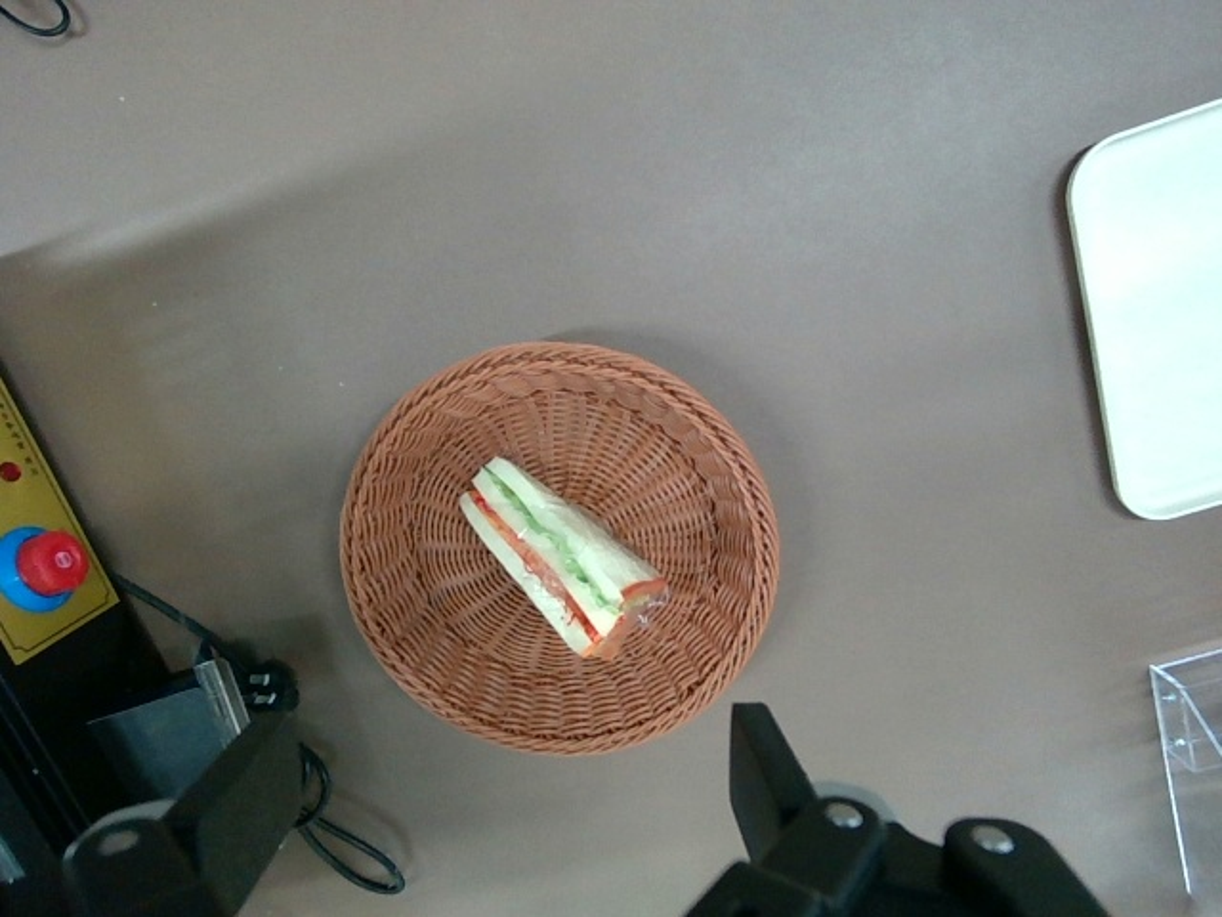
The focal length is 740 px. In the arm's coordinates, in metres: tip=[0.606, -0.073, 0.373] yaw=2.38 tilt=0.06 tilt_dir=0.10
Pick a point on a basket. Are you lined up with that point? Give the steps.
Basket: at (621, 438)
Where the gripper would land: (614, 436)
Error right in the picture ≈ 0.004 m
Error up in the picture ≈ -0.002 m
Picture right, in the arm's axes = (cos(yaw), sin(yaw)) = (cos(2.38), sin(2.38)) = (-0.724, 0.690)
Picture up, in the arm's axes = (-sin(yaw), cos(yaw)) = (-0.690, -0.724)
Move = error right × picture right + error up × picture up = 0.004 × (-0.724, 0.690) + (-0.002) × (-0.690, -0.724) = (-0.002, 0.004) m
Goal = tip + move = (0.606, -0.073) + (-0.002, 0.004) = (0.604, -0.069) m
Distance to move = √((-0.002)² + 0.004²) = 0.004 m
Lined up (within 0.02 m)? 0.004 < 0.02, so yes
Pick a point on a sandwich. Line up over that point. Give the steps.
Sandwich: at (592, 587)
Where the gripper would land: (614, 436)
Error right in the picture ≈ -0.011 m
Error up in the picture ≈ -0.074 m
Picture right, in the arm's axes = (cos(yaw), sin(yaw)) = (cos(2.38), sin(2.38)) = (-0.724, 0.690)
Picture up, in the arm's axes = (-sin(yaw), cos(yaw)) = (-0.690, -0.724)
Move = error right × picture right + error up × picture up = -0.011 × (-0.724, 0.690) + (-0.074) × (-0.690, -0.724) = (0.059, 0.046) m
Goal = tip + move = (0.606, -0.073) + (0.059, 0.046) = (0.665, -0.027) m
Distance to move = √(0.059² + 0.046²) = 0.075 m
Lined up to begin with (within 0.02 m)? 0.075 ≥ 0.02, so no
